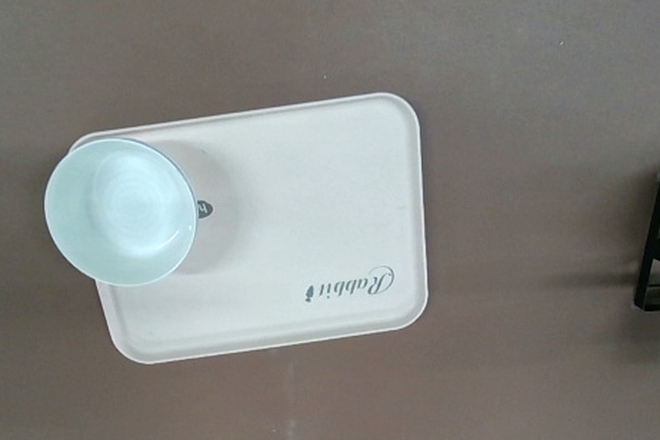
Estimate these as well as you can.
The light blue cup @ [120, 203] — how wide is it in reality? [centimeters] Reply in plain English.
The real-world width of the light blue cup @ [120, 203] is close to 11.9 cm.

